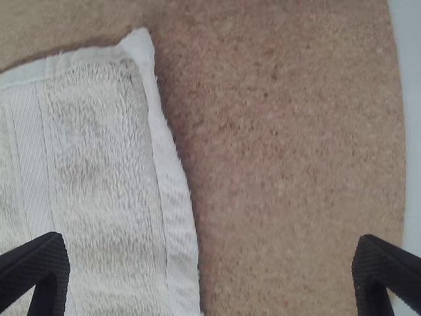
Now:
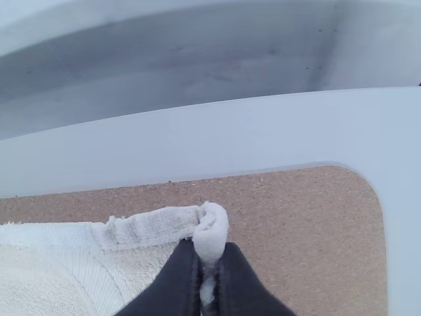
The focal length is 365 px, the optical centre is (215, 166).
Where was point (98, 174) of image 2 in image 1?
out of view
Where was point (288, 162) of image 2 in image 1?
out of view
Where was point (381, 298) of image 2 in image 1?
[385, 51]
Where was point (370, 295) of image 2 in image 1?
[367, 40]
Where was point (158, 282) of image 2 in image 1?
on the gripper
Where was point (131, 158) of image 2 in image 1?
out of view
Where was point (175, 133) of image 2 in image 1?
out of view
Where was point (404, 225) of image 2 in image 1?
out of view
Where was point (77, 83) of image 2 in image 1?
out of view
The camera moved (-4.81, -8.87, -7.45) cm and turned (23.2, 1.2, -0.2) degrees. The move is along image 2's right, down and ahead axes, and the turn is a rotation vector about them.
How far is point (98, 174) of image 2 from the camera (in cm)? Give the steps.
Same point in image 1: out of view, so can't triangulate
Estimated depth: about 25.7 cm
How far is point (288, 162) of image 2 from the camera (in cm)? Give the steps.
Same point in image 1: out of view, so can't triangulate
Estimated depth: about 25.0 cm
